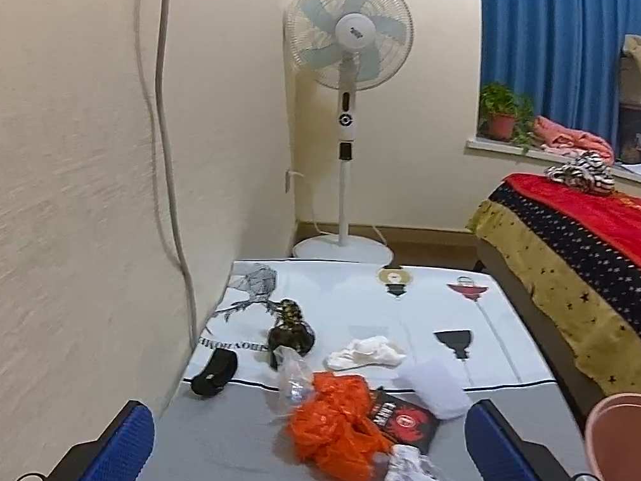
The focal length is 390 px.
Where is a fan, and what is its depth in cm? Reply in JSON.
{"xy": [347, 23], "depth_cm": 101.9}
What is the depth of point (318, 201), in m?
1.70
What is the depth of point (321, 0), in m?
1.01
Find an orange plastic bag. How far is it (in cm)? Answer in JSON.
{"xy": [333, 433], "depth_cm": 33.7}
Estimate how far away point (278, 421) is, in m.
0.40
